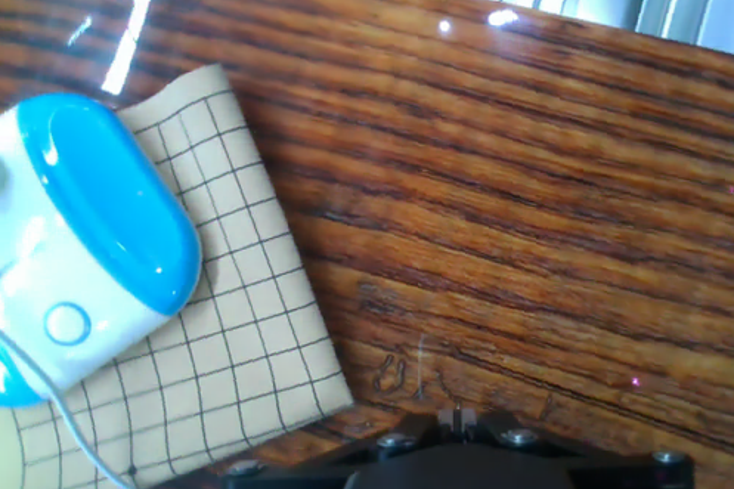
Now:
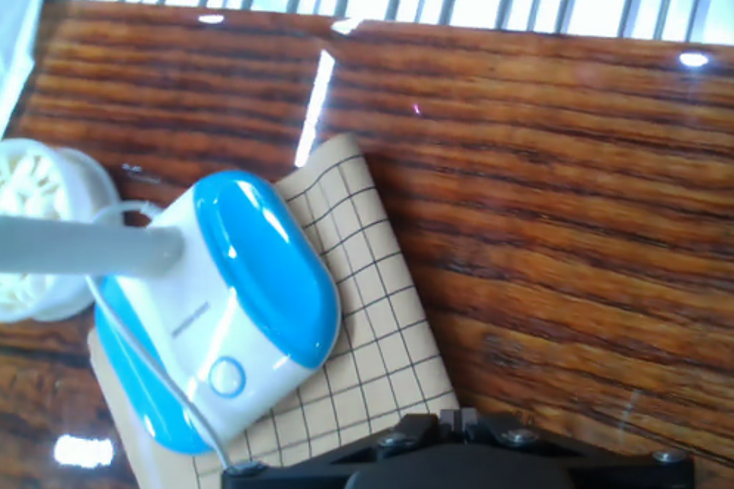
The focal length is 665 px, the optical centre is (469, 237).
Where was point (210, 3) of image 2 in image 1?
out of view
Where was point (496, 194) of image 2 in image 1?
[375, 144]
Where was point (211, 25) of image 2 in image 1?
out of view
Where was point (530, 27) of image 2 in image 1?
out of view
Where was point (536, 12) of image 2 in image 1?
out of view
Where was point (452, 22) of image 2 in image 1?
out of view
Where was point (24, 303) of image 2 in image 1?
out of view
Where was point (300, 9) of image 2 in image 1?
out of view
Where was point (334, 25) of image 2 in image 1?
out of view
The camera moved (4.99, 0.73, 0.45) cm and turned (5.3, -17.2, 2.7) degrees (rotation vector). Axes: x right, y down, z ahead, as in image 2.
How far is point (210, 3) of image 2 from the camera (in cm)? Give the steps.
Same point in image 1: out of view, so can't triangulate
Depth ≈ 50.8 cm
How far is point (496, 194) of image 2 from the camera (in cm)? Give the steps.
Same point in image 1: (375, 144)
Lens distortion: small
With the camera's turn undone = (375, 144) rotated by (-5.3, 17.2, -2.7) degrees = (573, 206)
Shift in x = 573 − 496 = 77 px
Pixels from centre = 573 − 469 = 104 px
Depth = (focal length × move right − pixels from centre × move ahead) ÷ shift = (665 × 4.99 − 104 × 0.45) ÷ 77 = (3318.35 − 46.8) ÷ 77 = 3271.55 ÷ 77 = 42.5 cm
